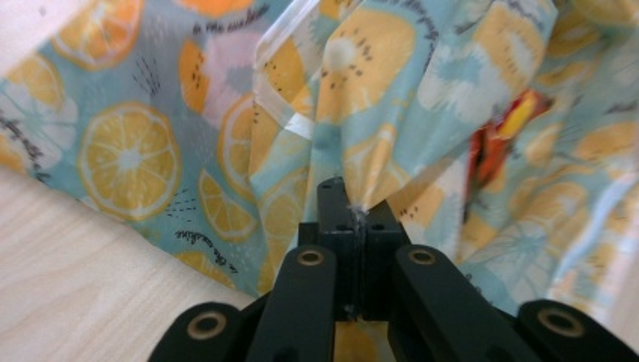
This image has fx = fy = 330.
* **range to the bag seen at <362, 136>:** 9.7 cm
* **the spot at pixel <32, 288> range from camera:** 15.0 cm
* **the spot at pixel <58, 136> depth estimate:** 15.6 cm
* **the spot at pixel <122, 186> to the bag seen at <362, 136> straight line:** 11.9 cm
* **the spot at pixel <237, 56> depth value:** 13.6 cm
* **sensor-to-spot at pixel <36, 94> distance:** 15.6 cm
